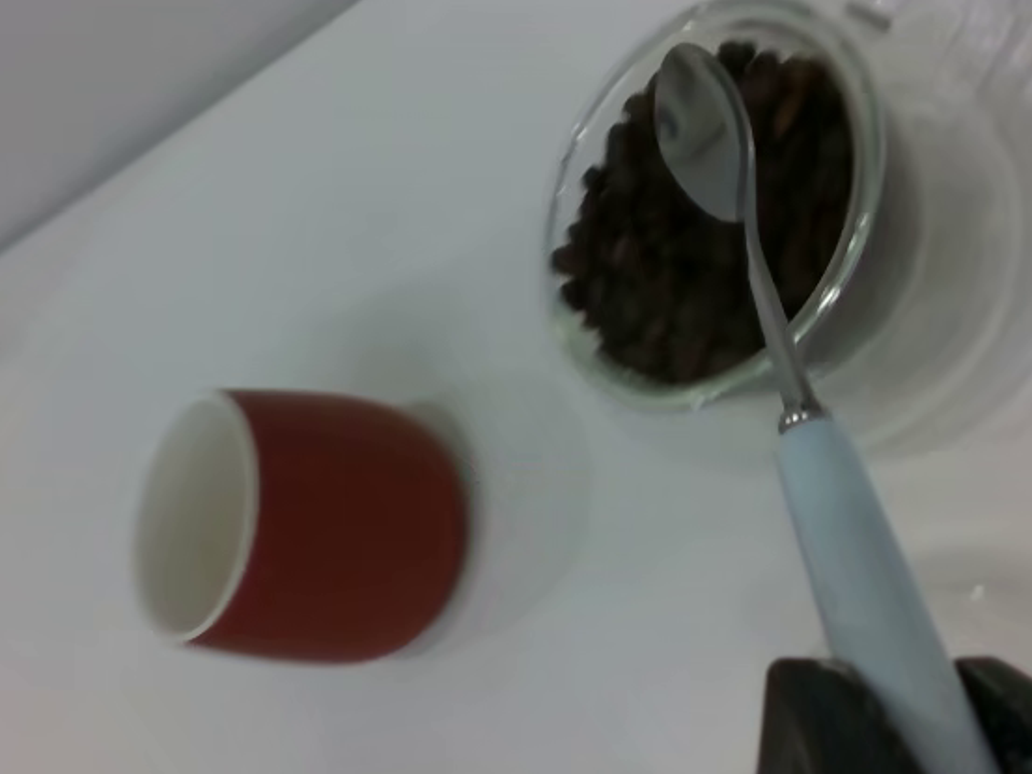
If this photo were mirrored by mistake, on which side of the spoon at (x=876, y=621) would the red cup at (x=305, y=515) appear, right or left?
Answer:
Right.
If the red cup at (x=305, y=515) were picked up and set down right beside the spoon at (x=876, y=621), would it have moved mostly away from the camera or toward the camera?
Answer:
Toward the camera.
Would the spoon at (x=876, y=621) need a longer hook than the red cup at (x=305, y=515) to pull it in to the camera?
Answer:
No.
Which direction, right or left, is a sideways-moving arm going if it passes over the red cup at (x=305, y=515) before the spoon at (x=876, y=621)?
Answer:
Right.
